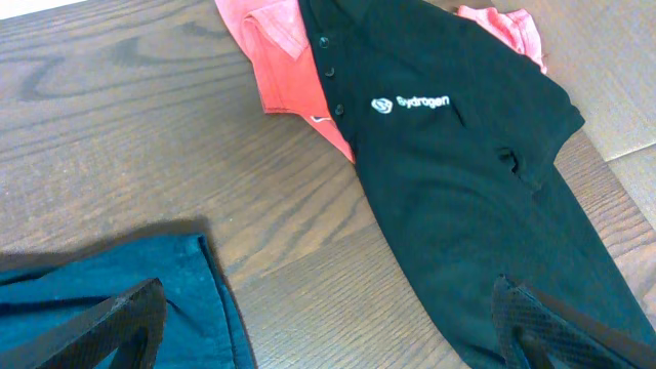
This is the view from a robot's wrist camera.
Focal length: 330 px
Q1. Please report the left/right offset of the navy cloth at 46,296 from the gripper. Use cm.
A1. Left by 22 centimeters.

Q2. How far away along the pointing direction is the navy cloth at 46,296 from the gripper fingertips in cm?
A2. 12 centimeters.

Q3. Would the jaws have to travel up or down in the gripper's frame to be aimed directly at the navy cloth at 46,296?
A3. Down.

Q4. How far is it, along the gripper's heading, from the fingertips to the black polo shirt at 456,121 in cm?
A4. 28 centimeters.

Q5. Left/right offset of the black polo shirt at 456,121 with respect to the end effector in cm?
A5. Right by 14 centimeters.

